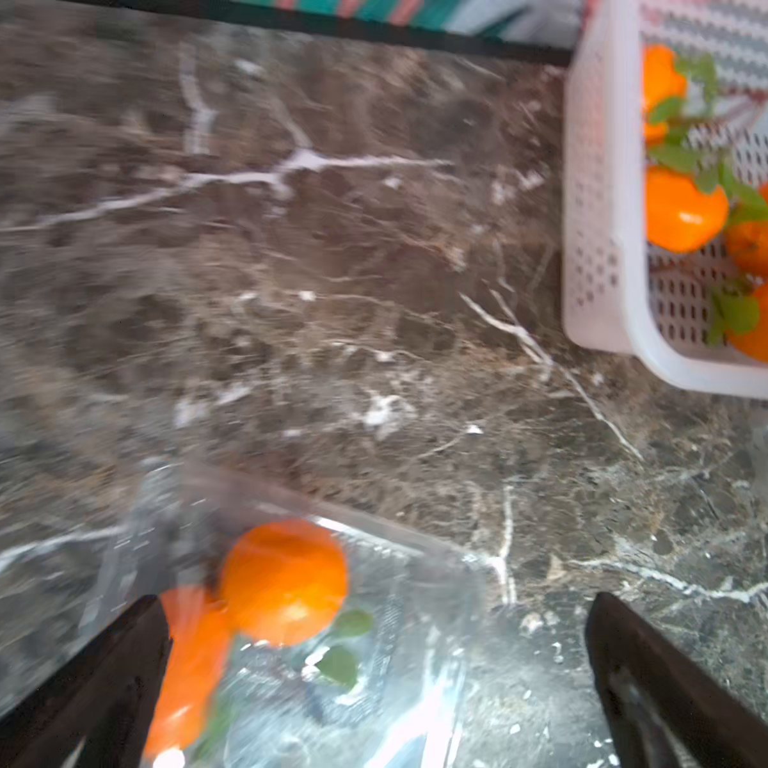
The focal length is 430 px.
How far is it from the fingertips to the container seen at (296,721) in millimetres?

209 millimeters

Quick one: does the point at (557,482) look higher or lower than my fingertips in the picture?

Higher

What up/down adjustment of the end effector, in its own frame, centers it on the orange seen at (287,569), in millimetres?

Down 82 millimeters

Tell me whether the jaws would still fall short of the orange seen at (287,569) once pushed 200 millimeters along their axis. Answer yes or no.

No

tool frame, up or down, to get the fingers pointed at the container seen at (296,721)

Down

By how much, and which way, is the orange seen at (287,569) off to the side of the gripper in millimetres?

Left 40 millimeters

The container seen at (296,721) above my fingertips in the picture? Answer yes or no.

No

